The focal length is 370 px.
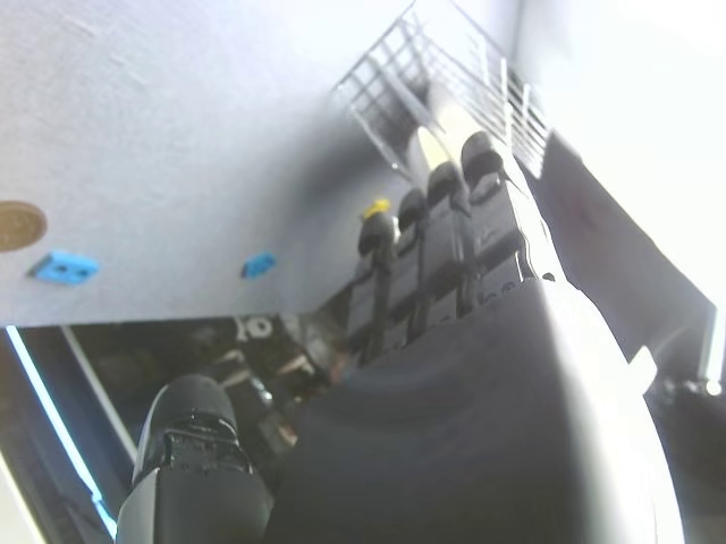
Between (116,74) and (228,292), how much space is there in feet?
1.30

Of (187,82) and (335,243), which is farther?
(335,243)

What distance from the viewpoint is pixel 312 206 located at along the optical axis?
532 mm

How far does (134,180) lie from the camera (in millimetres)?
303

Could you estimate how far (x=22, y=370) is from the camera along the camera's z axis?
53.7 centimetres

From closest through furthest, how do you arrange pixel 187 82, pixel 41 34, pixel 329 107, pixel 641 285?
1. pixel 41 34
2. pixel 187 82
3. pixel 329 107
4. pixel 641 285

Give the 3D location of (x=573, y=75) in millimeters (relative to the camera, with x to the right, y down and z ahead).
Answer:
(243, -281, 486)

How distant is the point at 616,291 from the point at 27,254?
831 mm

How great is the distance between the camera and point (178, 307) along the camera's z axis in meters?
0.52

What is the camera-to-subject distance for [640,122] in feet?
1.57

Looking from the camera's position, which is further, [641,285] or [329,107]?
[641,285]

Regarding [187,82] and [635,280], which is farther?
[635,280]

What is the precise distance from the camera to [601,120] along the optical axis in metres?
0.52

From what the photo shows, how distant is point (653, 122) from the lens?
462 mm

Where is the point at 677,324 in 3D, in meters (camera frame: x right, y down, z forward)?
(0.495, 0.061, 0.633)

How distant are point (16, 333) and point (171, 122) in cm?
53.2

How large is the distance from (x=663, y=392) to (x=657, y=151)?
1.289ft

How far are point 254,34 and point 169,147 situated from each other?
111 mm

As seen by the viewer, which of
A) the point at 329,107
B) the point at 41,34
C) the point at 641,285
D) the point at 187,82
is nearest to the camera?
the point at 41,34

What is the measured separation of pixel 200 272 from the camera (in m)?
0.49

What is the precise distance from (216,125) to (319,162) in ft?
0.51

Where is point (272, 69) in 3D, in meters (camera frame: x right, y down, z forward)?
(-0.093, -0.178, 0.302)

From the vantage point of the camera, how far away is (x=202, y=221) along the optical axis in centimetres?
40.4
